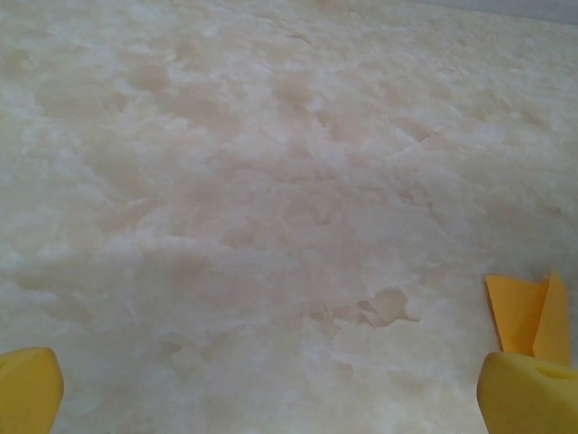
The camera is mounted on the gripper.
How far does the camera sit from the plane near [528, 312]? No need to be exact. Say it as you would aloud. -> Thirty-two centimetres.
Find the difference in distance from the camera, pixel [363, 100] versus pixel [544, 390]. No need to be exact. Say it as you would aloud. -> Thirty-five centimetres.
Does pixel [85, 416] appear closer to the camera than pixel [270, 71] in this picture? (yes/no) -> Yes.
Which has the larger distance to the camera, pixel [320, 236] or pixel [148, 304]? -> Pixel [320, 236].
please estimate depth for pixel [312, 207]
No need to be exact. Say it as you would aloud. -> Thirty-three centimetres.
